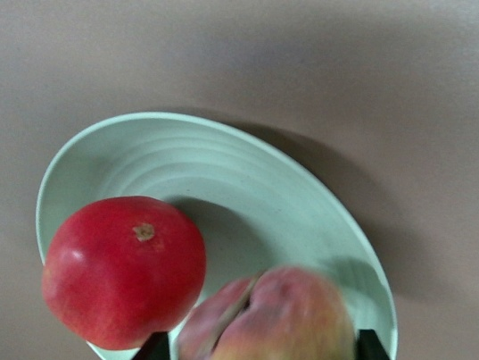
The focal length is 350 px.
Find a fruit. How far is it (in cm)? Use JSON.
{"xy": [123, 272], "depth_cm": 15.0}
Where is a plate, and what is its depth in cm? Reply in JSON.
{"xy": [262, 212], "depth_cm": 18.4}
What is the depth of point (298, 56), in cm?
15.2
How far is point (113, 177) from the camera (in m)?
0.198
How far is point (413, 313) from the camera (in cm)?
18.8
